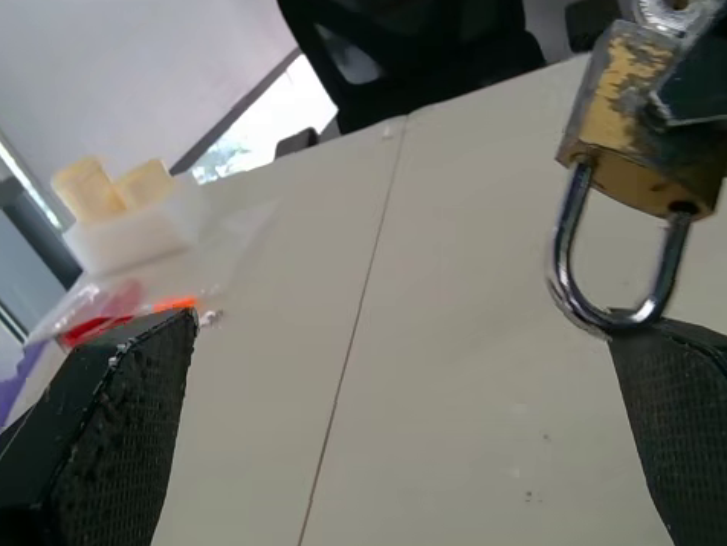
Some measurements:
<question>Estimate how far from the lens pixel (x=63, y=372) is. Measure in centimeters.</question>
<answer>6.9 centimeters.</answer>
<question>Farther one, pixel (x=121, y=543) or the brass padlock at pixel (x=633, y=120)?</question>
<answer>The brass padlock at pixel (x=633, y=120).</answer>
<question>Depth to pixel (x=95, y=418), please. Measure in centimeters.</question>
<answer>6.4 centimeters.</answer>
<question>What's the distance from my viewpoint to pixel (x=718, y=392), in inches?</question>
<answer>2.8 inches.</answer>
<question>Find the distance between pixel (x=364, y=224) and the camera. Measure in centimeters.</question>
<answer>49.3 centimeters.</answer>
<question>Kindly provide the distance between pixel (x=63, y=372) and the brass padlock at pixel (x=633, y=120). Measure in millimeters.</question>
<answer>84 millimeters.</answer>
